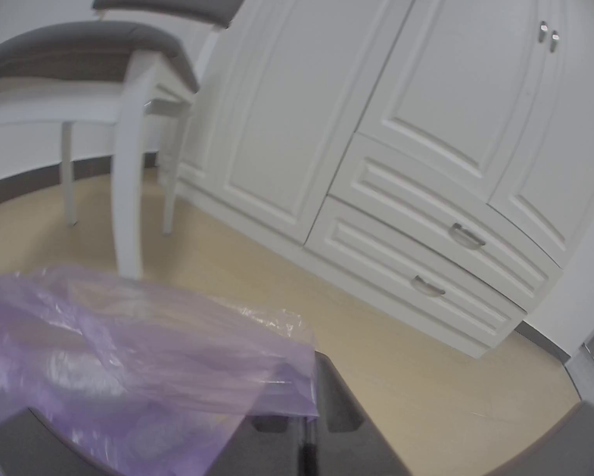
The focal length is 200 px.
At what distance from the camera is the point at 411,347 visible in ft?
1.651

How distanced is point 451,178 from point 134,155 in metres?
0.605

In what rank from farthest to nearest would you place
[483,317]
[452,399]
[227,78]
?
[227,78], [483,317], [452,399]

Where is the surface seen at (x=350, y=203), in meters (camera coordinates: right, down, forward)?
(0.147, -0.096, 0.541)

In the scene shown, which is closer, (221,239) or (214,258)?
(214,258)

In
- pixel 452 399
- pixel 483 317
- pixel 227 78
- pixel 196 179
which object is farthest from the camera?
pixel 196 179

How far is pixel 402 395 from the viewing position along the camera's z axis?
352mm

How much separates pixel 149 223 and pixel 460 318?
3.496ft

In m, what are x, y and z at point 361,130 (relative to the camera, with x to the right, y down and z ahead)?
(0.164, -0.276, 0.470)

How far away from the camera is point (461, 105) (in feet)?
1.164

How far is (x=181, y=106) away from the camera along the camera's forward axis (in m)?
0.399

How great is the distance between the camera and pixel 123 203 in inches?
6.75

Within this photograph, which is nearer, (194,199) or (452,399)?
(452,399)

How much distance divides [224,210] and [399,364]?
75.5cm

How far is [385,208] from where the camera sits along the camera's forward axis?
0.505m

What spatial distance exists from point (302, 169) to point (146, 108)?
460 millimetres

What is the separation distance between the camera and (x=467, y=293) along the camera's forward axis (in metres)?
0.475

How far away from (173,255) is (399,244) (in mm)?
631

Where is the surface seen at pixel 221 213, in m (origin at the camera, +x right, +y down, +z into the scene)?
(-0.288, -0.097, 0.746)

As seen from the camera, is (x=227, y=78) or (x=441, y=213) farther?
(x=227, y=78)

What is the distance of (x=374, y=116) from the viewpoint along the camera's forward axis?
1.469 ft

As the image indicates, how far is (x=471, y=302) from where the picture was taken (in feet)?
1.555

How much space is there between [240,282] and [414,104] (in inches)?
25.23
